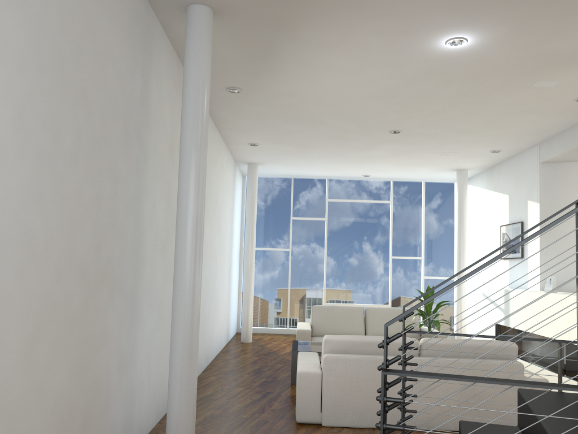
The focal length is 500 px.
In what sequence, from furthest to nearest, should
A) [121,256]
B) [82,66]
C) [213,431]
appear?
[213,431]
[121,256]
[82,66]

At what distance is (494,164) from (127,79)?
5252 mm

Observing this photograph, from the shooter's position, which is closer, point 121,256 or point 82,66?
point 82,66

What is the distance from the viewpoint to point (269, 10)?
2749 mm

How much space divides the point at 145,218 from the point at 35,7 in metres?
1.36

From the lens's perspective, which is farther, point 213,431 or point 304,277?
point 304,277

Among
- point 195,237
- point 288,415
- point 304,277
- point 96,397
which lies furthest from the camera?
point 304,277

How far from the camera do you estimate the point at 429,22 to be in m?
2.83

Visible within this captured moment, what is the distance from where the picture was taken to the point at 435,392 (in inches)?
125

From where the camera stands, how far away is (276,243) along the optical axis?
776 centimetres

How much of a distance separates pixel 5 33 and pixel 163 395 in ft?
8.22

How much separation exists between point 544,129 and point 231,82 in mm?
3063

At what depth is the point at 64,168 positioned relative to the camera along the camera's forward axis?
178 cm

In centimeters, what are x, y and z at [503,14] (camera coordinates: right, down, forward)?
(116, -117, 272)

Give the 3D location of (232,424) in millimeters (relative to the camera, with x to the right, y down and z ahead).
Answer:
(-355, 1230, 3167)

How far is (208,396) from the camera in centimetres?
382

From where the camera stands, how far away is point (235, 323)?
7417mm

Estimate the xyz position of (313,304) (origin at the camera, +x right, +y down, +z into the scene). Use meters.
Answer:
(0.38, 1.15, 7.69)

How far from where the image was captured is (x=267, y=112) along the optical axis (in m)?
4.57

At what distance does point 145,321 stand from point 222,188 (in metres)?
2.98

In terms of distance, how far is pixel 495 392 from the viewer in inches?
125

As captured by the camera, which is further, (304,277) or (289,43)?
(304,277)

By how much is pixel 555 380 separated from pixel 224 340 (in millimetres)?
3665
